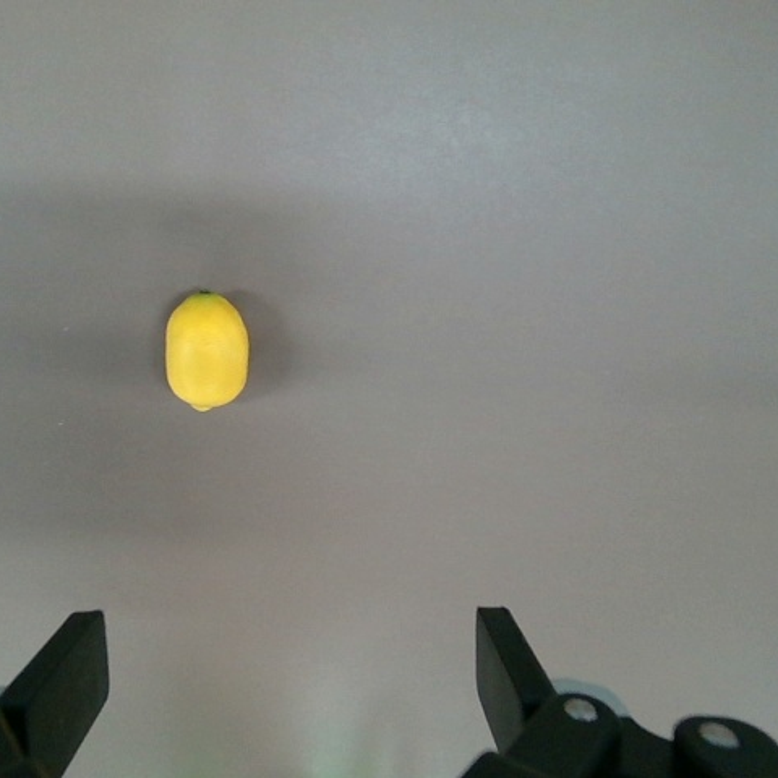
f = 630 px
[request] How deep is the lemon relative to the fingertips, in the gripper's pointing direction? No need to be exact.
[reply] Counting only the direction the gripper points, the lemon is ahead of the jaw tips by 29 cm.
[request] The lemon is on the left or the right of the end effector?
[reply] Aligning the TCP with the lemon requires a shift to the left.
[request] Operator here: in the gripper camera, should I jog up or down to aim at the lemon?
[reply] For the fingers to point right at the lemon, the wrist-cam view says move up.
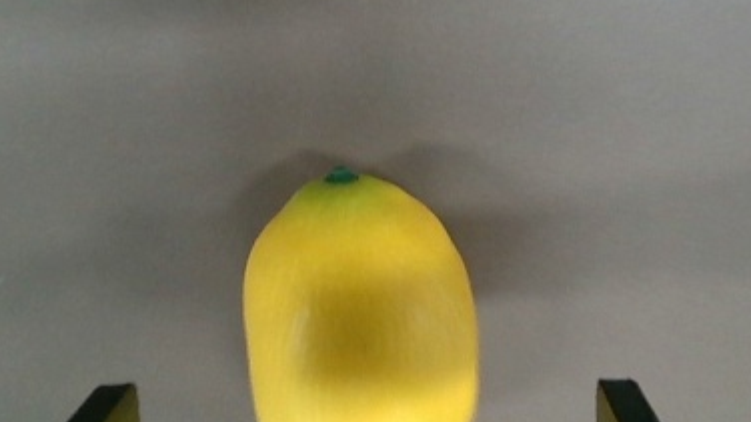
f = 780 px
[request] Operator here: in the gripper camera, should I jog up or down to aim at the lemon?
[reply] For the fingers to point right at the lemon, the wrist-cam view says move up.
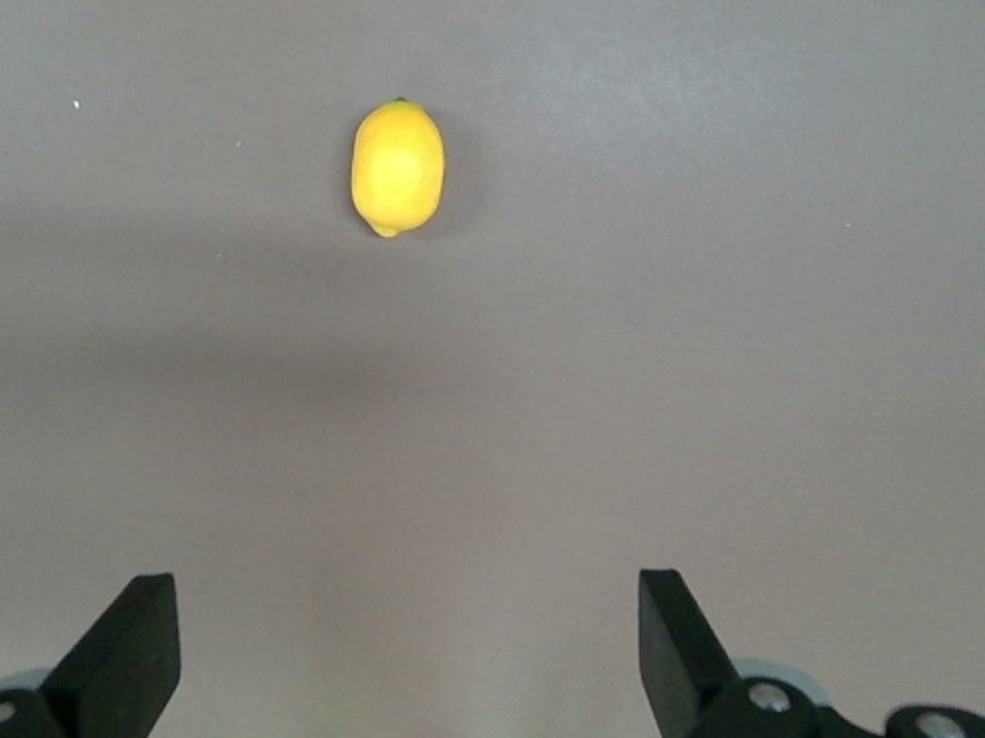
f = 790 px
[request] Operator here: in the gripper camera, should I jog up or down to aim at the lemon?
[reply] For the fingers to point right at the lemon, the wrist-cam view says move up.
